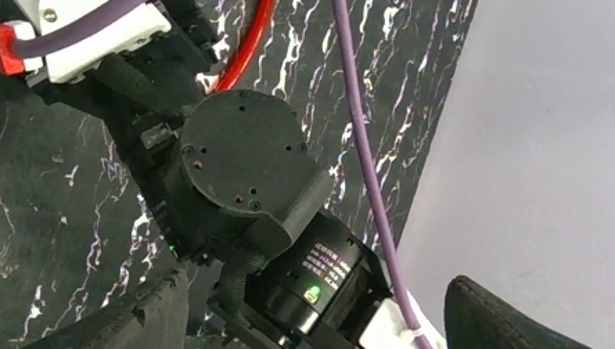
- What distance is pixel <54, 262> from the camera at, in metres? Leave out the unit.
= 0.459
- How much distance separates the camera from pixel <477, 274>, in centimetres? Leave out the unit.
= 89.7
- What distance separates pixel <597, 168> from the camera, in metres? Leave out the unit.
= 0.841
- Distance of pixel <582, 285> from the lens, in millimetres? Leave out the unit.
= 816
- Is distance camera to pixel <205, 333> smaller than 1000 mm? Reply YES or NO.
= YES
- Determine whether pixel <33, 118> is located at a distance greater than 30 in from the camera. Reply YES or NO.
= NO
